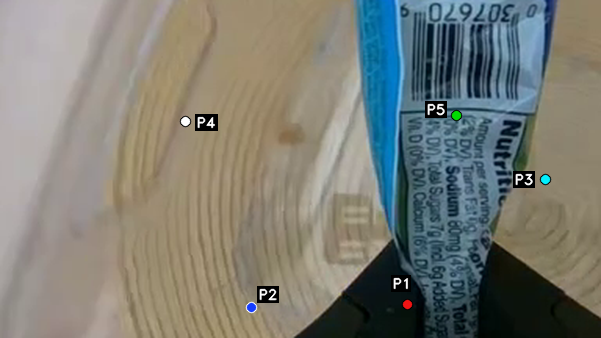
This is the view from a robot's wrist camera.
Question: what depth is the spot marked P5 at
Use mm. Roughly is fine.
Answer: I'd say 84 millimeters.

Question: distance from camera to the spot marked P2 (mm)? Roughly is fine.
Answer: Roughly 226 millimeters.

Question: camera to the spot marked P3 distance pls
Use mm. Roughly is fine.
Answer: It's 198 millimeters away.

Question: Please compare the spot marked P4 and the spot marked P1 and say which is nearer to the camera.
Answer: The spot marked P1 is closer to the camera.

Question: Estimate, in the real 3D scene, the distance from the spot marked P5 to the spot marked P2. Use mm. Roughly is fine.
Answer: Somewhere around 166 millimeters.

